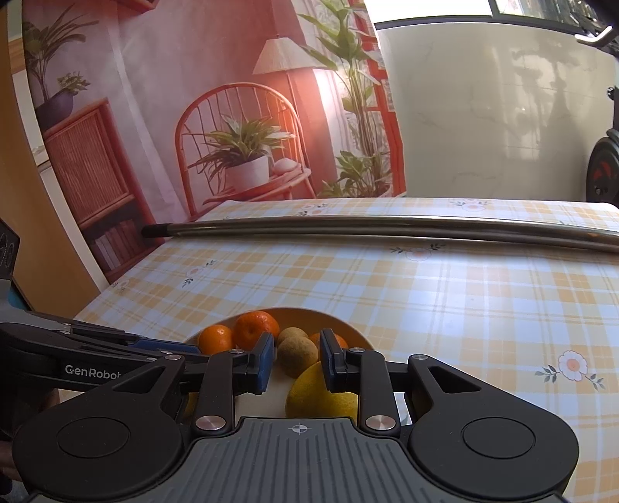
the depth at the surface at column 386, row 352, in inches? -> 8.7 inches
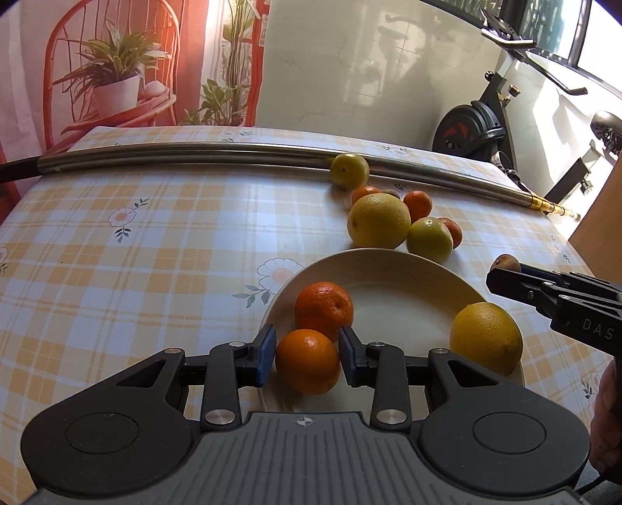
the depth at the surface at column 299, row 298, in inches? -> 7.0 inches
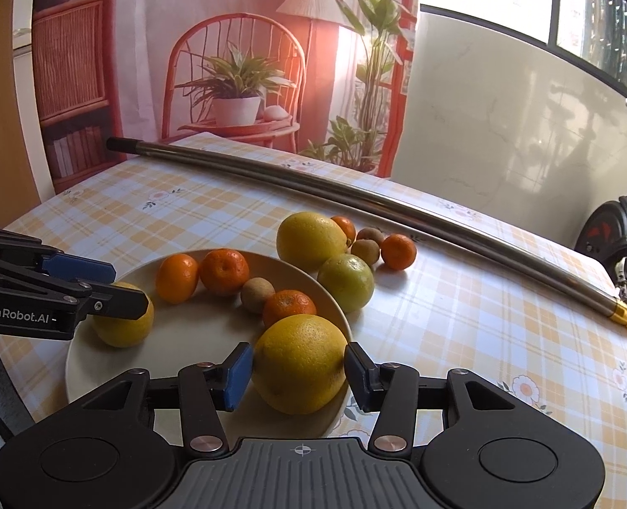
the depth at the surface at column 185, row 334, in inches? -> 8.4 inches
